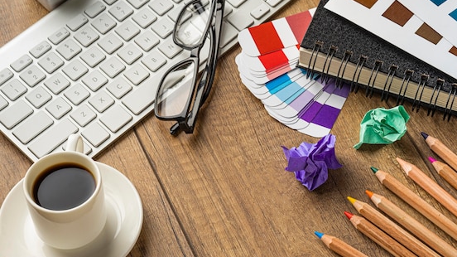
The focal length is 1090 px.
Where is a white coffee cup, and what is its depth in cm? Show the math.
Location: (72, 217)
Edge pixels: (69, 137), (70, 248)
Apparent span = sqrt((70 - 69)^2 + (248 - 137)^2) = 111 px
Physical span: about 8.4 cm
Depth = focal length * physical span / apparent span = 1090 * 8.4 / 111 = 82.5 cm
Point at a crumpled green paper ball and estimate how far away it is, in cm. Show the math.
Location: (382, 126)
Edge pixels: (353, 147), (407, 114)
Apparent span = sqrt((407 - 353)^2 + (147 - 114)^2) = 63 px
Physical span: about 5.3 cm
Depth = focal length * physical span / apparent span = 1090 * 5.3 / 63 = 91.7 cm
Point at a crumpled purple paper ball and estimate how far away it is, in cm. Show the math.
Location: (312, 161)
Edge pixels: (289, 171), (334, 147)
Apparent span = sqrt((334 - 289)^2 + (171 - 147)^2) = 51 px
Physical span: about 4.1 cm
Depth = focal length * physical span / apparent span = 1090 * 4.1 / 51 = 87.6 cm
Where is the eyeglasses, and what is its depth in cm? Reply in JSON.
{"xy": [188, 71], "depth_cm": 95.1}
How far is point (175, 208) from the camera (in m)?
0.892
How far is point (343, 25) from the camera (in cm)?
94.1
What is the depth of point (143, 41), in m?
0.967
